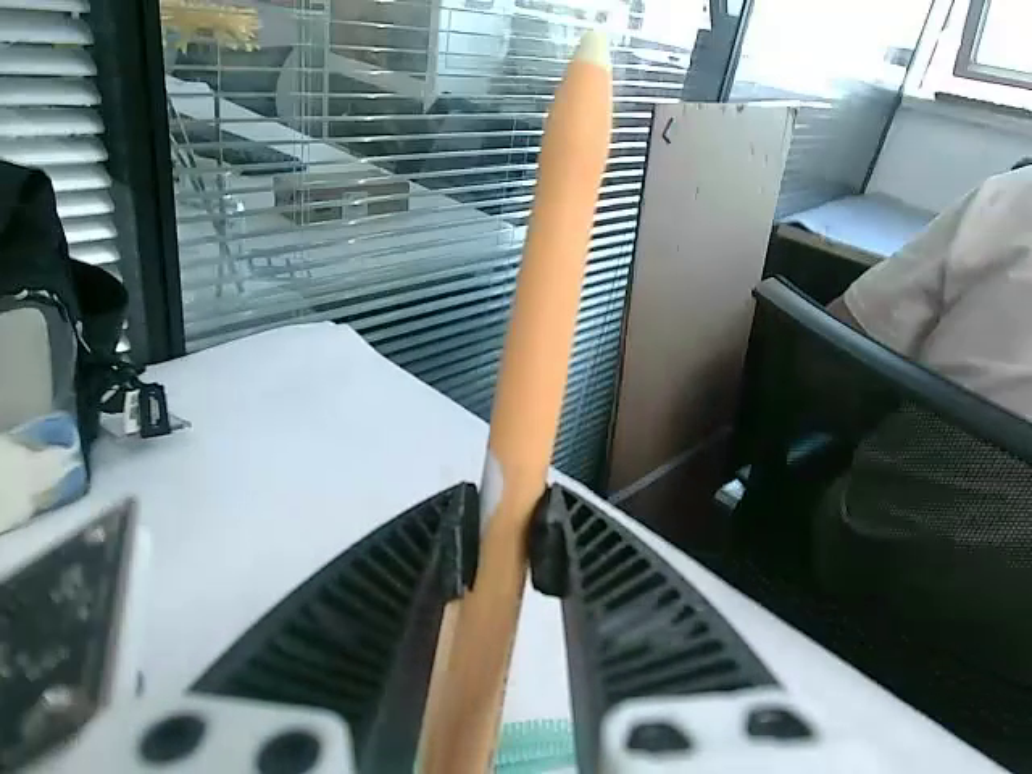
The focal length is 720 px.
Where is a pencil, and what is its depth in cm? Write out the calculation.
Pixel: (539, 323)
Endpoints: (496, 400), (559, 412)
Size in the image = sqrt((559 - 496)^2 + (412 - 400)^2) = 64 px
True size: about 1.3 cm
Depth = focal length * true size / size in the image = 720 * 1.3 / 64 = 14.6 cm
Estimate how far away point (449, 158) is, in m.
0.90
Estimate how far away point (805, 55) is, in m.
1.38
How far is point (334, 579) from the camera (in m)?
0.10
